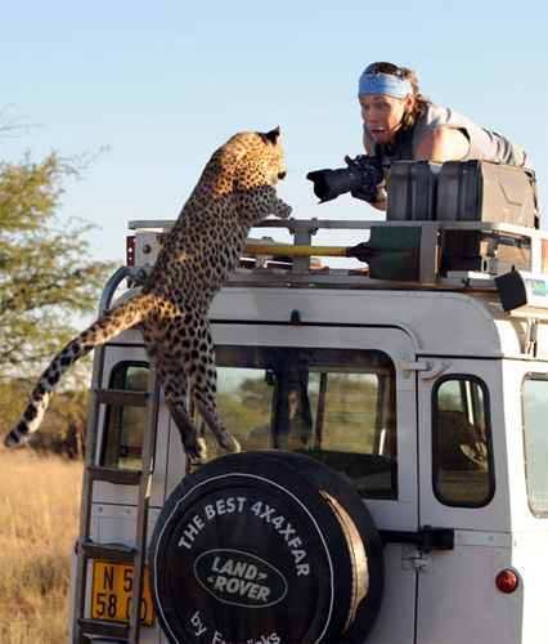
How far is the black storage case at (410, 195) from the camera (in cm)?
900.5
